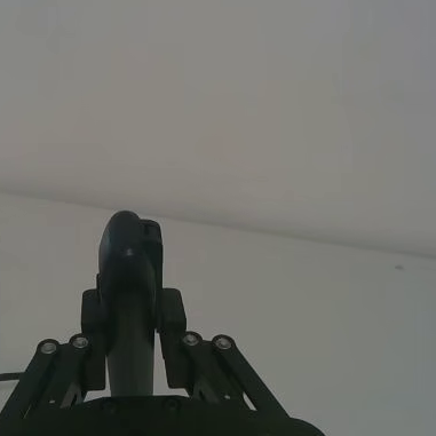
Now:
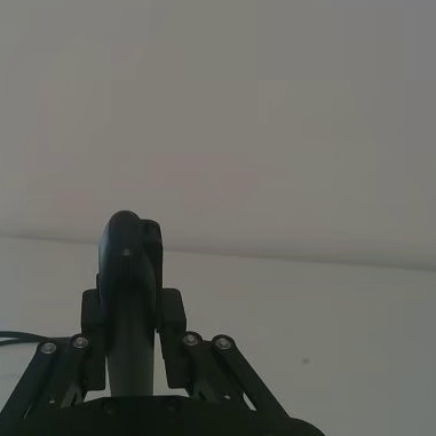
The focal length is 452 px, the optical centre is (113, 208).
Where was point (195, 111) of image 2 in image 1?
[77, 60]
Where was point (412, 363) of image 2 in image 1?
[231, 301]
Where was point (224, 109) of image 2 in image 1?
[106, 62]
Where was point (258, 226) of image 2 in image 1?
[124, 181]
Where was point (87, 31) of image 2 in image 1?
out of view
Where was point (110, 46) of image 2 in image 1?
out of view
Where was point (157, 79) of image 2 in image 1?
[44, 20]
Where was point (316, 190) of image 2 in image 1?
[179, 152]
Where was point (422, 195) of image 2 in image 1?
[264, 166]
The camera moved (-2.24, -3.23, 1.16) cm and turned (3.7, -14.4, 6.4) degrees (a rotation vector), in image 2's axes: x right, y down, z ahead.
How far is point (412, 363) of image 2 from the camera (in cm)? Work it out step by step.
In image 1: (231, 301)
Lens distortion: too large to triangulate
Estimated depth ≈ 37.4 cm
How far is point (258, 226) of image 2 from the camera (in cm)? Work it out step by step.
In image 1: (124, 181)
Lens distortion: small
Corrected for the turn = (124, 181) rotated by (-3.7, 14.4, -6.4) degrees = (239, 202)
Parallax in y = 202 − 226 = -24 px
Pixels from centre = 202 − 208 = -6 px
Depth = (focal length × move down − pixels from centre × move ahead) ÷ parallax = (452 × (-3.23) − (-6) × 1.16) ÷ (-24) = (-1459.96 − (-6.96)) ÷ (-24) = -1453 ÷ (-24) = 60.5 cm
